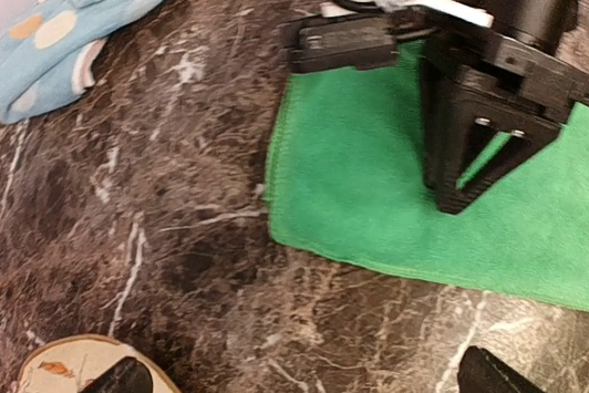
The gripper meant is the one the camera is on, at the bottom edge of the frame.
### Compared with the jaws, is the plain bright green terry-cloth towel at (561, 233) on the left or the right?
right

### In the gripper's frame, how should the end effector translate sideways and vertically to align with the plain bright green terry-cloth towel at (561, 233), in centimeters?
16.8 centimeters to the right, 2.8 centimeters down

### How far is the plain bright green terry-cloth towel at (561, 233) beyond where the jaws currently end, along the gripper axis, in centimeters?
11.0 centimeters

